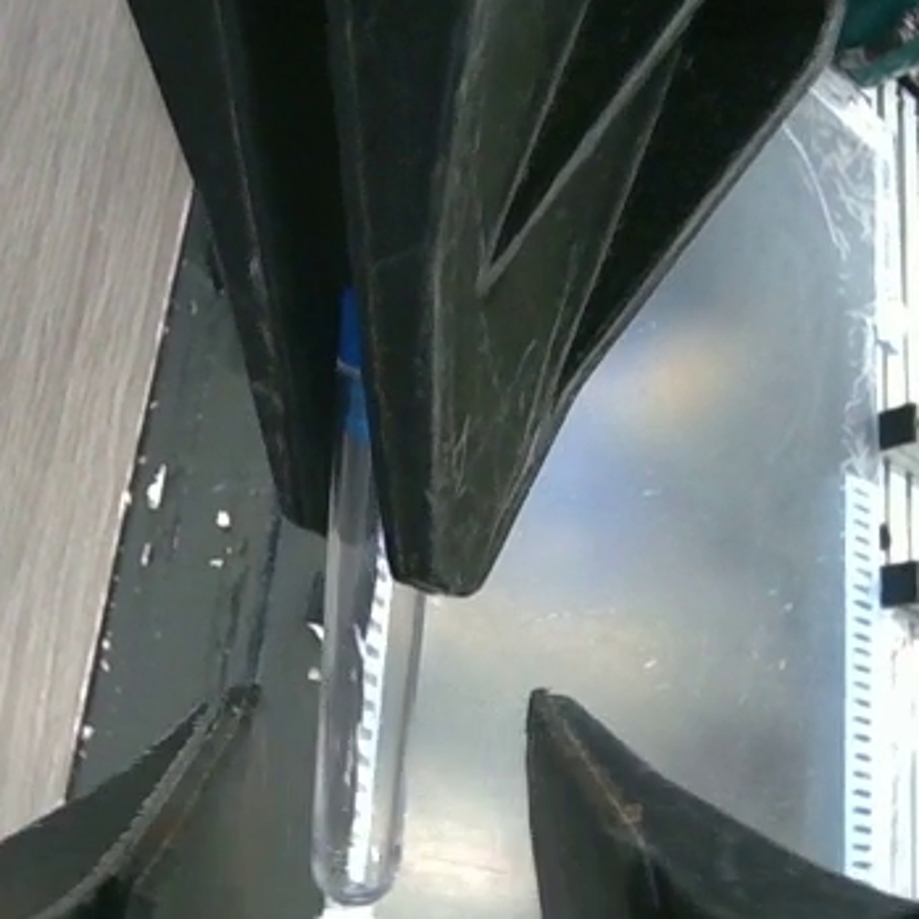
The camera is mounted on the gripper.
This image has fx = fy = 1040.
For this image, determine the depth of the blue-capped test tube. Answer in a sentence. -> The depth is 0.126 meters.
